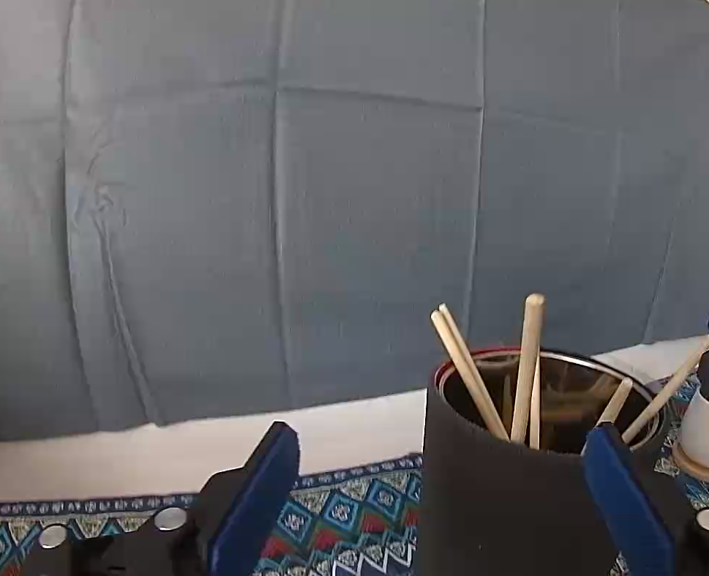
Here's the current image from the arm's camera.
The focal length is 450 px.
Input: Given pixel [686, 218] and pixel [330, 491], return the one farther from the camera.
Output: pixel [686, 218]
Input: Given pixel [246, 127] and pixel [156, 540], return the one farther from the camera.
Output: pixel [246, 127]
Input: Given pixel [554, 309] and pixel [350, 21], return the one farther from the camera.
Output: pixel [554, 309]
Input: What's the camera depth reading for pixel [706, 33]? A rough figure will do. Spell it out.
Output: four hundred eighty-eight millimetres
